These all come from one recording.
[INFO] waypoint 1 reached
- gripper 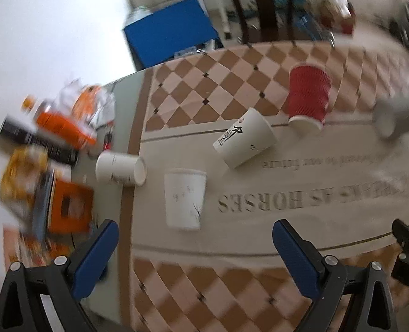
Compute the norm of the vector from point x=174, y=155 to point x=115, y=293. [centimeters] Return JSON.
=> {"result_cm": 33.9}
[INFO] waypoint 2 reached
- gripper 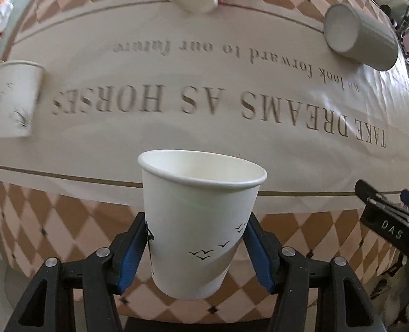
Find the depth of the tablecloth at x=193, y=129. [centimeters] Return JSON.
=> {"result_cm": 18.2}
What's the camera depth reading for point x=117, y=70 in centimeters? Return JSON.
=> {"result_cm": 17.1}
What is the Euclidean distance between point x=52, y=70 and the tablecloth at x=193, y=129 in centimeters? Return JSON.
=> {"result_cm": 21.2}
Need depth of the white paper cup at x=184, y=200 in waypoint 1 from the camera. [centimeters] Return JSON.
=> {"result_cm": 27.9}
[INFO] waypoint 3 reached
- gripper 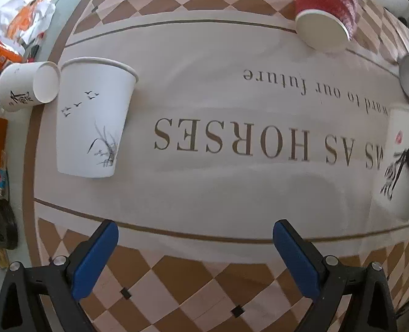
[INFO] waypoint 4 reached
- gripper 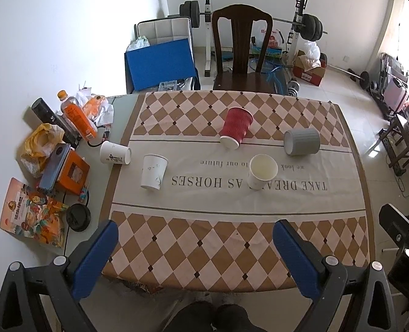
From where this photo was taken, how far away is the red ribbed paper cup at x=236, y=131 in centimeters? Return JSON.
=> {"result_cm": 54.5}
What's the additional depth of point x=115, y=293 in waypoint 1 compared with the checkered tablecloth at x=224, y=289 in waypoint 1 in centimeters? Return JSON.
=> {"result_cm": 4.3}
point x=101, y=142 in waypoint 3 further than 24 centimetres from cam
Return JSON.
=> {"result": false}
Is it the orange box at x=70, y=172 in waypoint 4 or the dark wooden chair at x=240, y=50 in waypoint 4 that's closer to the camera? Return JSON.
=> {"result": "orange box"}
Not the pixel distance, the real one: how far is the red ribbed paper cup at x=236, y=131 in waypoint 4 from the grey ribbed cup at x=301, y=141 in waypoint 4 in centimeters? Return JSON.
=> {"result_cm": 20.4}
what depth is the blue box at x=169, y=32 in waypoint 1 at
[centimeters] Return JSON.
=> {"result_cm": 80.7}
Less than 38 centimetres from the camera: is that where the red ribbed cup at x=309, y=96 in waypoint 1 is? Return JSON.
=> {"result": true}
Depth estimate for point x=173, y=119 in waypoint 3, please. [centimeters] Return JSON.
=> {"result_cm": 16.5}
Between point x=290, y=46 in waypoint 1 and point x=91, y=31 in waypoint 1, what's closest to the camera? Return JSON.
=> {"result": "point x=290, y=46 in waypoint 1"}
